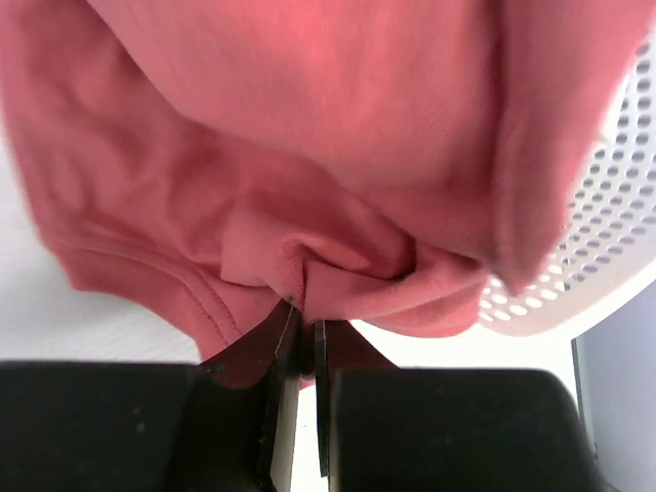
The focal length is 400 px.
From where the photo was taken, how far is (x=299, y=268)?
0.121 meters

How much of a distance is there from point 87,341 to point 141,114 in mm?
108

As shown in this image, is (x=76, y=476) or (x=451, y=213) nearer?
(x=76, y=476)

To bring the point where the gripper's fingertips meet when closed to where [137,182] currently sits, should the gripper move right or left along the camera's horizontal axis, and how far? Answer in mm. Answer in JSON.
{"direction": "left", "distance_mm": 67}

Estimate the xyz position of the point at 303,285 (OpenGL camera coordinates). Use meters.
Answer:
(-0.007, -0.010, -0.121)

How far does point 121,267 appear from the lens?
16.5 centimetres

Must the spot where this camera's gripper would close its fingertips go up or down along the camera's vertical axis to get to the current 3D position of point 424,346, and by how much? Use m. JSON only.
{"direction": "down", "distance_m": 0.049}

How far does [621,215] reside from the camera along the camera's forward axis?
257 mm

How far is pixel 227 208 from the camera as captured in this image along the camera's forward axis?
16.8 cm

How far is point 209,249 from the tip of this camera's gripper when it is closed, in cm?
5.2

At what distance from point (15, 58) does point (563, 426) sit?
176 mm

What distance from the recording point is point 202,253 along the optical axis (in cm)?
17.0

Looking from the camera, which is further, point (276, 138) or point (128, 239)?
point (128, 239)

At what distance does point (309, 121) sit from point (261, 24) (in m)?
0.024

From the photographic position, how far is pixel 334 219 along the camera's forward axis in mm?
127

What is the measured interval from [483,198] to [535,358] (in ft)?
0.927

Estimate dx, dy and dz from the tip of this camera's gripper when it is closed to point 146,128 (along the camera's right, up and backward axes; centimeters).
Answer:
(-6.2, 6.3, -0.1)

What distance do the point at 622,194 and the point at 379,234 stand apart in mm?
233

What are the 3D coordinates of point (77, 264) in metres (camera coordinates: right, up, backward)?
(-0.102, -0.005, -0.161)

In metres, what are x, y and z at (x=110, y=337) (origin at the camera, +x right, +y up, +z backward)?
(-0.103, -0.040, -0.188)

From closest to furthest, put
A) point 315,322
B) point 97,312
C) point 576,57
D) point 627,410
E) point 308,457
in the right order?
point 576,57 → point 315,322 → point 97,312 → point 308,457 → point 627,410

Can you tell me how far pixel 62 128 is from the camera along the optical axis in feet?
0.465

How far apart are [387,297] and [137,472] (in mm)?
87

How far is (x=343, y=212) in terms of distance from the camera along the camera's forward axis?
125 millimetres

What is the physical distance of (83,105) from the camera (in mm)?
142

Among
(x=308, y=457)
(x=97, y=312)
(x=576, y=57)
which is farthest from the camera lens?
(x=308, y=457)
